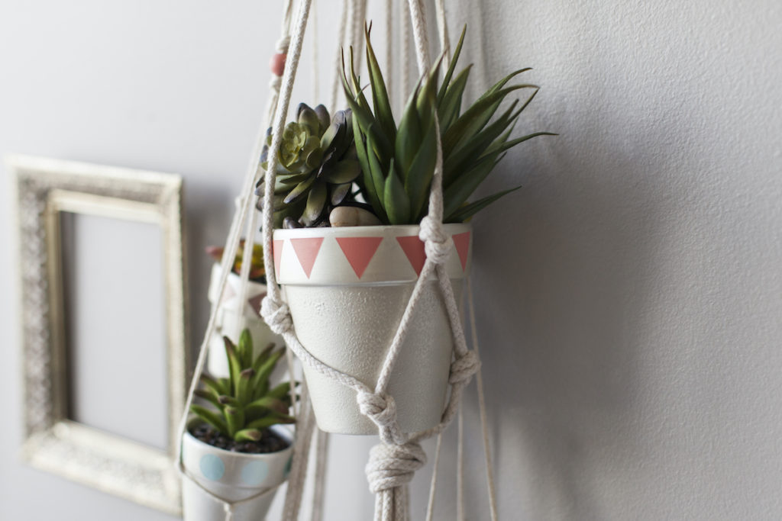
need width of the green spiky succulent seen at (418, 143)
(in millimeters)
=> Approx. 115 millimeters
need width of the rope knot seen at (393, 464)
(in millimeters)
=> Approx. 38 millimeters
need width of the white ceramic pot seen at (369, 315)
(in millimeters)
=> Approx. 118 millimeters
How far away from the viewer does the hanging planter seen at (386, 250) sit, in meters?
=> Approx. 0.473 meters
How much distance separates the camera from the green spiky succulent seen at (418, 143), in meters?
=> Approx. 0.465 meters
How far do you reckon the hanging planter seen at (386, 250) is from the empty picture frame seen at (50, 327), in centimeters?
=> Approx. 51.3 centimeters
